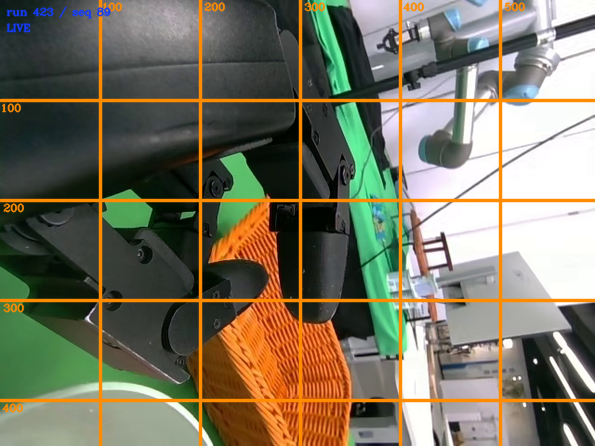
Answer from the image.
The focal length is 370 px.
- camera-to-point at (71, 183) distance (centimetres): 6.0
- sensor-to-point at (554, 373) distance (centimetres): 442.1
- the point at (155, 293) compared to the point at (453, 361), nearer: point at (155, 293)
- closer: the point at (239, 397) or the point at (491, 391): point at (239, 397)
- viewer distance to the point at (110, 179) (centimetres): 6.5
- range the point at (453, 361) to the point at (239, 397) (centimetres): 499.0
